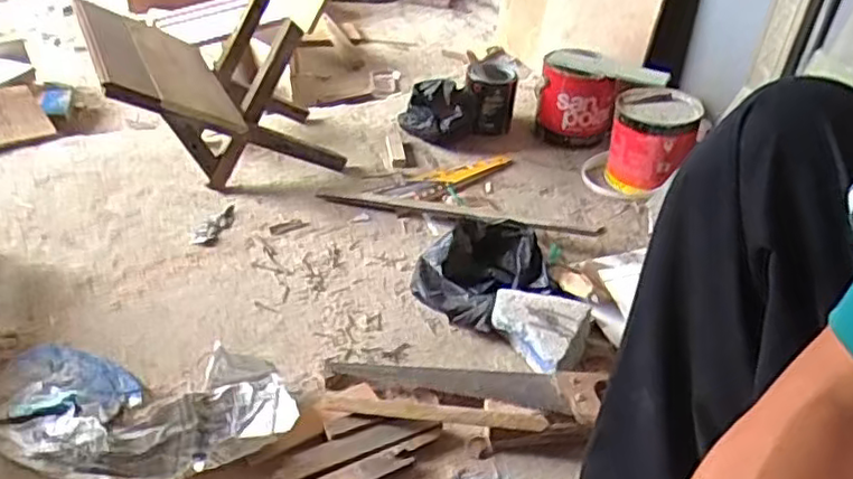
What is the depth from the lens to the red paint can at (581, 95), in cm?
149.4
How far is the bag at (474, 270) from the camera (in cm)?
107.8
